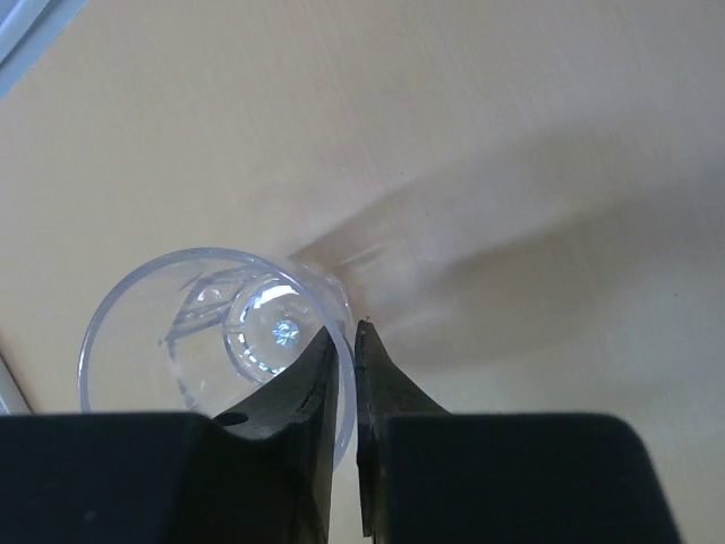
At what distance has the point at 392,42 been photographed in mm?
187

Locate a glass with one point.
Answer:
[227, 323]

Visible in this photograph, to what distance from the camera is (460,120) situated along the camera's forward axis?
0.595ft

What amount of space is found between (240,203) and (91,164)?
122 mm

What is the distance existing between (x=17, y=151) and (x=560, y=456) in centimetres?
39.6

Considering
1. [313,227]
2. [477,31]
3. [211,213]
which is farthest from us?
[211,213]

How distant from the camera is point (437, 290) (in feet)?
0.649

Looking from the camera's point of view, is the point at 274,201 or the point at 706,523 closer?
the point at 706,523

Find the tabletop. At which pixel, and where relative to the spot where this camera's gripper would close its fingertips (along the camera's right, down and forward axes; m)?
(510, 136), offset (0.062, -0.073, 0.025)

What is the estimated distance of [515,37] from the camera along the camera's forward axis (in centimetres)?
16.7

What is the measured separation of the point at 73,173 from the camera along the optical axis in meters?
0.291

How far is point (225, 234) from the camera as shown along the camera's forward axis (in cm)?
24.4

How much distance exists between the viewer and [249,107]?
0.223 metres

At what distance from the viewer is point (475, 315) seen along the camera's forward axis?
0.632 feet

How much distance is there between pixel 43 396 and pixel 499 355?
359 mm

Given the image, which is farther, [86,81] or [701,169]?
[86,81]

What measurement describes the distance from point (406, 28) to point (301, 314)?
13.0cm

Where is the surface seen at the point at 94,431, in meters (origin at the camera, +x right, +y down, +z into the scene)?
(-0.020, 0.012, 0.033)

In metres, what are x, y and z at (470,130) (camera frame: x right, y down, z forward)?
(0.043, -0.058, 0.180)
